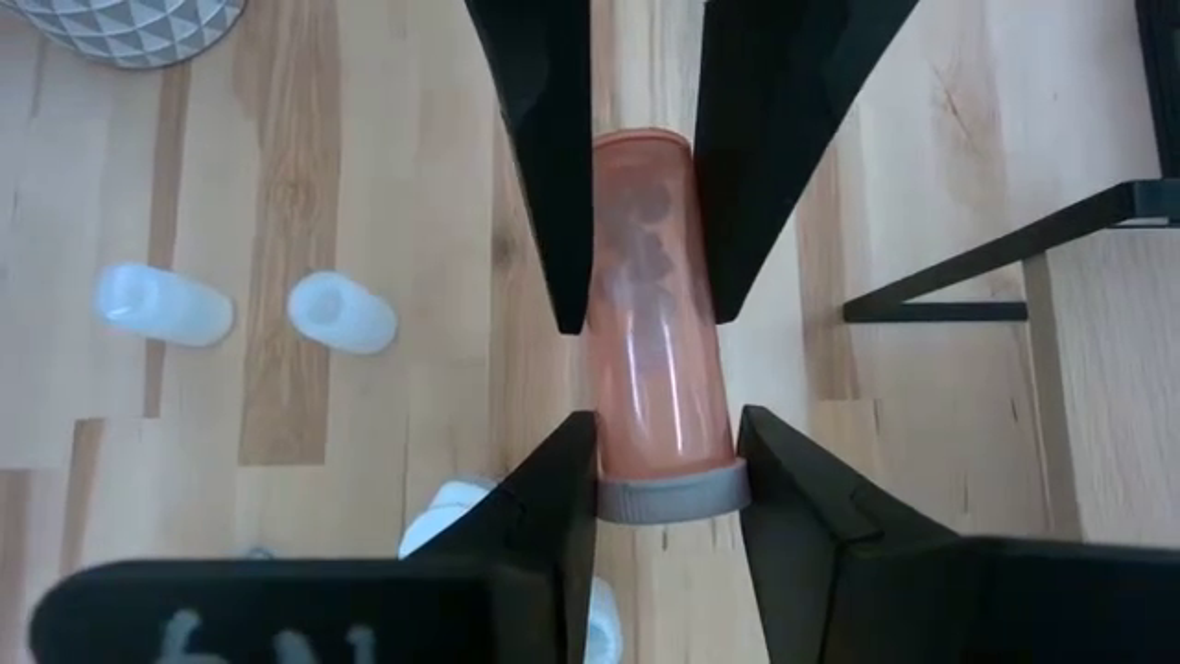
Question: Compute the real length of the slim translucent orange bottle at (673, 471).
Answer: 6 cm

